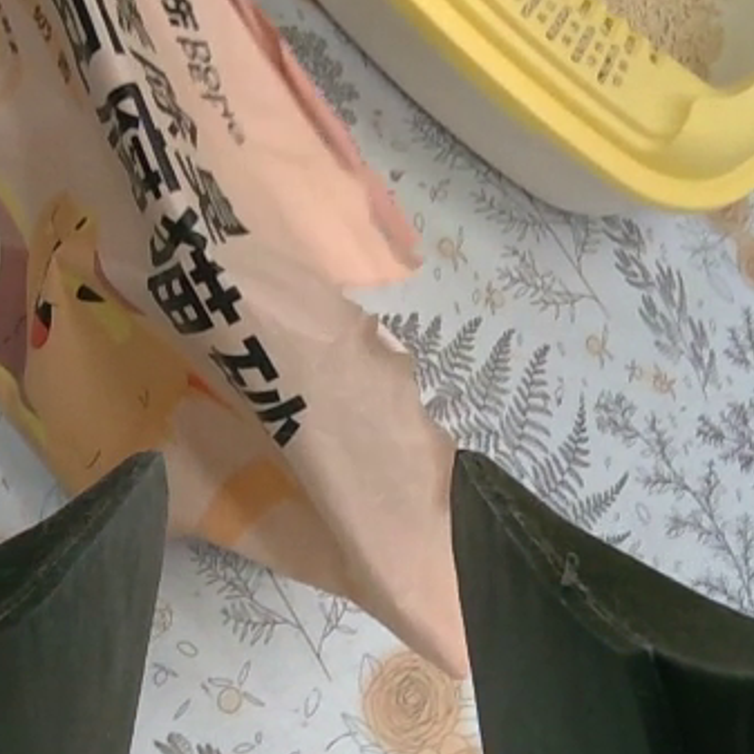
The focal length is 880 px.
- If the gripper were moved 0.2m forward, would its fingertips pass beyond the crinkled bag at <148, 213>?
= Yes
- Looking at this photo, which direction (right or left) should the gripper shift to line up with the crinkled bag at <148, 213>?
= left
